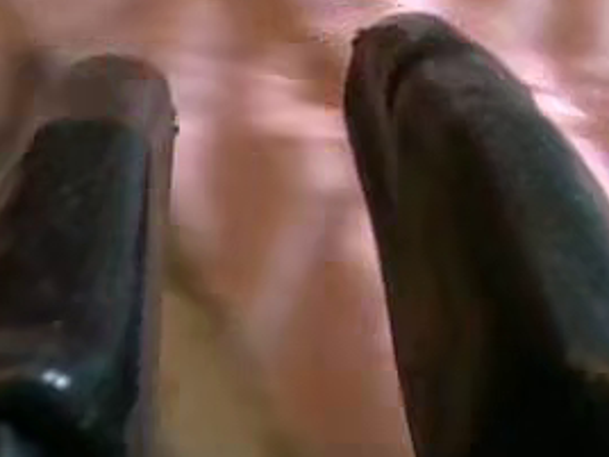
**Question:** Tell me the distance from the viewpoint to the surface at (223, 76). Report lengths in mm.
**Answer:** 206

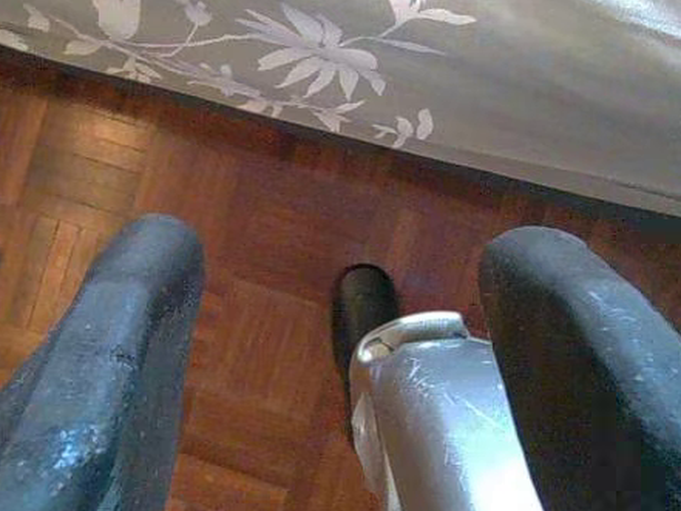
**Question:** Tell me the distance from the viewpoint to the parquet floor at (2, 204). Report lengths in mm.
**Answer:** 670

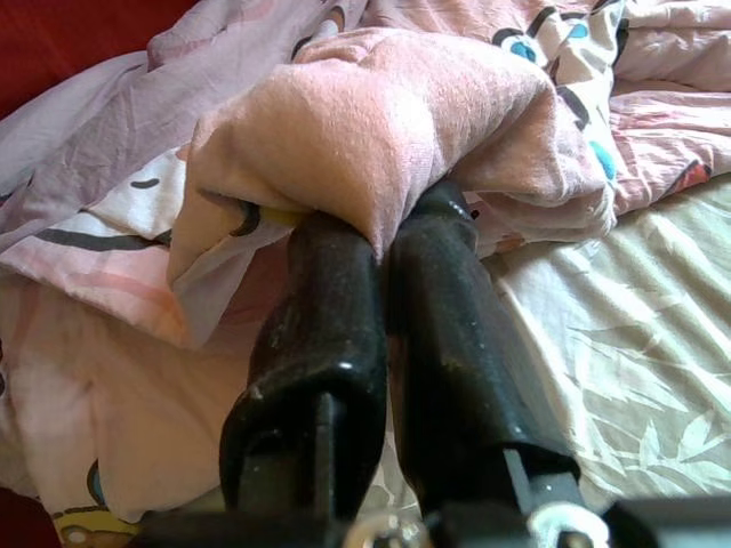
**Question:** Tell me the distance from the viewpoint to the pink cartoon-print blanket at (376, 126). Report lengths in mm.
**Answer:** 69

